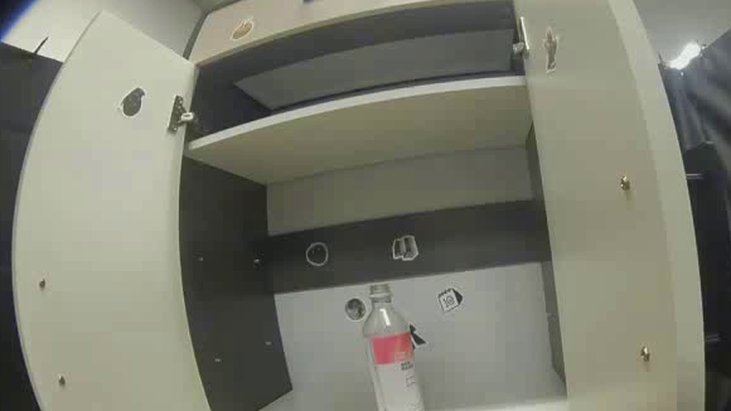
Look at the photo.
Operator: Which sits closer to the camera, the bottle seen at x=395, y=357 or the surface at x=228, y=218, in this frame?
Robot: The bottle seen at x=395, y=357.
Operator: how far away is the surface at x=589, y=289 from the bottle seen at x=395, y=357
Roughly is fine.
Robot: About 28 cm.
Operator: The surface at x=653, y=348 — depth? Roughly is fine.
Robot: About 14 cm.
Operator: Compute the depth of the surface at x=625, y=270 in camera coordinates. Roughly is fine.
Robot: About 18 cm.
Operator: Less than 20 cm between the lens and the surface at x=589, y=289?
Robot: No.
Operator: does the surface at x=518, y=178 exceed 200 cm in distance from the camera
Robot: No.
